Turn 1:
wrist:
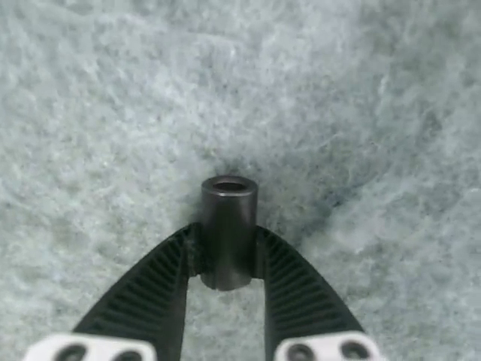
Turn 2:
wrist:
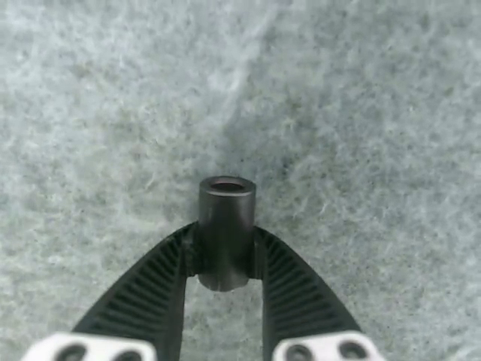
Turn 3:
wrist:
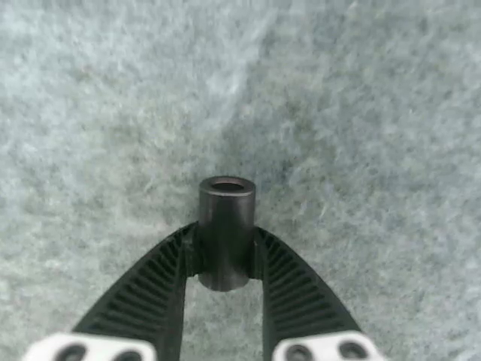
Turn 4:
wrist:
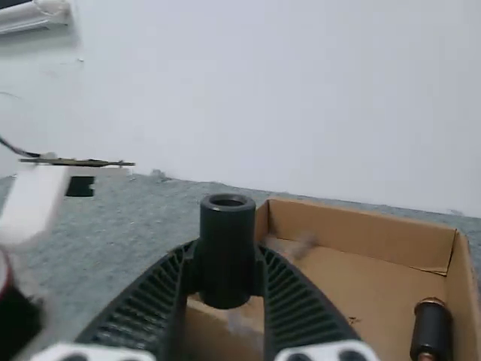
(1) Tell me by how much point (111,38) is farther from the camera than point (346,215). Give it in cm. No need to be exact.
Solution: 21cm
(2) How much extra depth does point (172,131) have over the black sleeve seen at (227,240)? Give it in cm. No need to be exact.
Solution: 40cm
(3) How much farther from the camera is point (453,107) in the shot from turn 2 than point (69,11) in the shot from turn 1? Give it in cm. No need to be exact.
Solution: 2cm
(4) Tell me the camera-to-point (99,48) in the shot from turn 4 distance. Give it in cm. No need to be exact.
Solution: 51cm
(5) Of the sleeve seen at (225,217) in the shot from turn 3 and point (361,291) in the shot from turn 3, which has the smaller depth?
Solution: The sleeve seen at (225,217) in the shot from turn 3
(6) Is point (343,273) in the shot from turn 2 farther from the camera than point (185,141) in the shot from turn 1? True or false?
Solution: True
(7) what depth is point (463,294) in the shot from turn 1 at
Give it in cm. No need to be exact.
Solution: 13cm
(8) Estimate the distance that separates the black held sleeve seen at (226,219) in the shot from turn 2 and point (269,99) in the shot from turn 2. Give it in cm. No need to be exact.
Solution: 4cm
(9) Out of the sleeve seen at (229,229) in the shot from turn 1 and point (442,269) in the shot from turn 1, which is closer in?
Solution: The sleeve seen at (229,229) in the shot from turn 1
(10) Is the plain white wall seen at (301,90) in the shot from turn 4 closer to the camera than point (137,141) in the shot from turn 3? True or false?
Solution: False
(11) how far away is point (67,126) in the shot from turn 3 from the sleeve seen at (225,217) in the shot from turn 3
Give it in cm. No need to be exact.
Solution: 6cm
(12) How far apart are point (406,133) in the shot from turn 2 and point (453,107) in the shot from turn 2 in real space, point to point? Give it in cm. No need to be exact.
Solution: 2cm
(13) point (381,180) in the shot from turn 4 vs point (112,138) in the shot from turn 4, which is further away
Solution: Point (112,138) in the shot from turn 4
